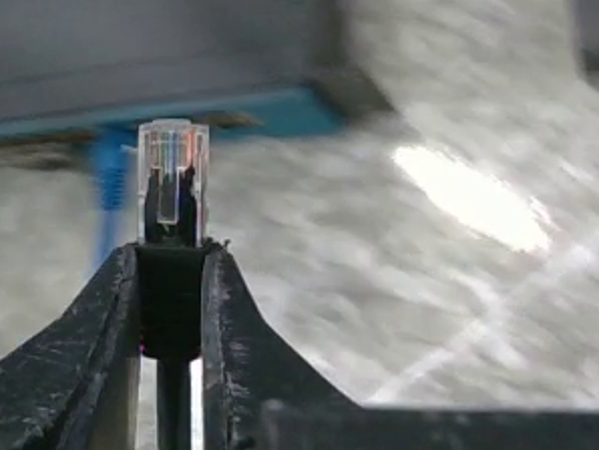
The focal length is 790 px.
1. The spot at pixel x=561, y=29 closer than 20cm to the lens?
no
2. what's the real distance the spot at pixel x=246, y=410 to the spot at pixel x=220, y=422
0.3cm
3. is the spot at pixel x=314, y=384 further away than 6cm from cam
yes
4. The spot at pixel x=272, y=274 vs the spot at pixel x=246, y=410: how much deeper into the scene is the first?
21.7cm
5. how far is the spot at pixel x=314, y=384 from the spot at pixel x=200, y=5 in real life
21.6cm
6. Tell me which of the spot at pixel x=5, y=306 and the spot at pixel x=200, y=5 sits nearer to the lens.
the spot at pixel x=200, y=5
7. For the log: distance between the spot at pixel x=272, y=274 and the spot at pixel x=5, y=306?
12.7cm
